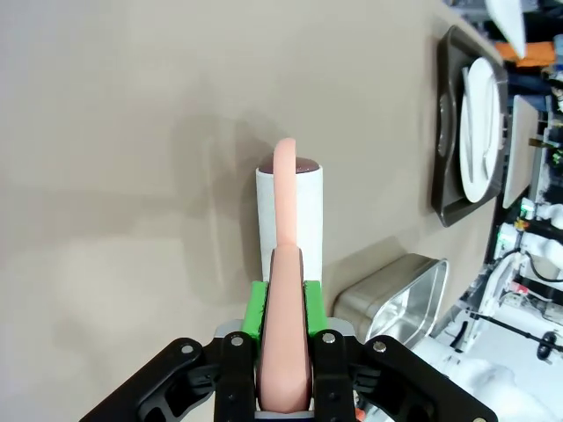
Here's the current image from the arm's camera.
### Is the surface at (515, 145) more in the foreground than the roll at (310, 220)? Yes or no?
no

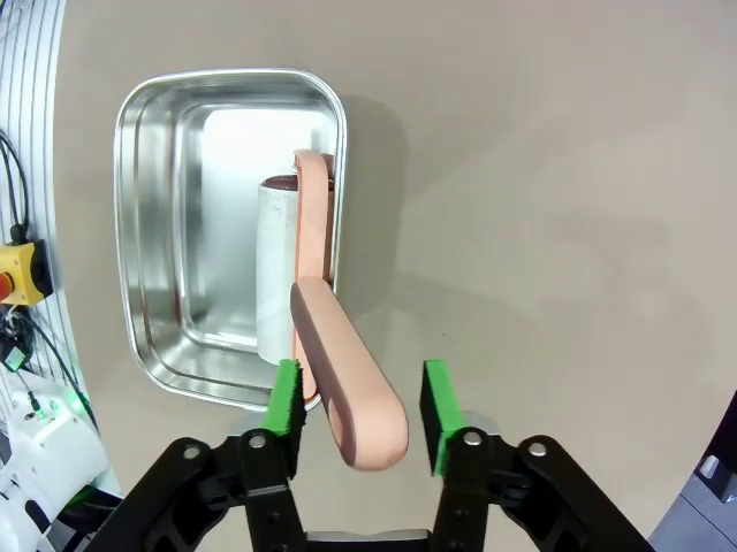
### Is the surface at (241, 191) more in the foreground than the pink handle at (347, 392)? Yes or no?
no

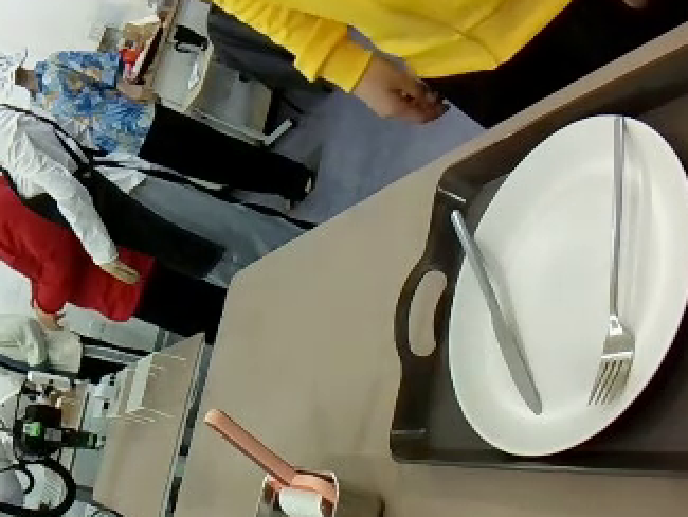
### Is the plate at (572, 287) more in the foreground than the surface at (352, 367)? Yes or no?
yes

